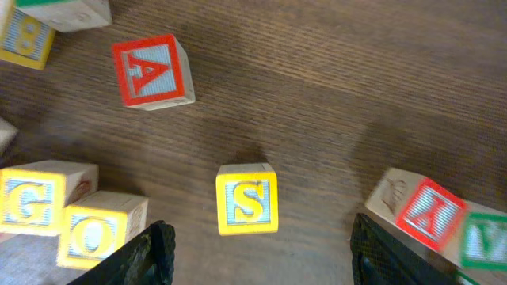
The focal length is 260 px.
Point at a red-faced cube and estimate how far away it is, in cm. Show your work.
Pixel: (430, 217)
Edge pixels: (415, 239), (448, 192)
Size in pixels = sqrt((448 - 415)**2 + (239 - 192)**2) = 57 px
Actual size ~ 3.0 cm
Distance from the camera = focal length * actual size / size in pixels = 260 * 3.0 / 57 = 13.7 cm
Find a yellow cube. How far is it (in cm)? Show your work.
Pixel: (247, 187)
Edge pixels: (217, 200), (277, 197)
Size in pixels = sqrt((277 - 217)**2 + (200 - 197)**2) = 60 px
Actual size ~ 3.0 cm
Distance from the camera = focal length * actual size / size in pixels = 260 * 3.0 / 60 = 13.0 cm
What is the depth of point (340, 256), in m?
0.165
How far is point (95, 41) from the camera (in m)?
0.150
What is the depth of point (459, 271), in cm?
16.9
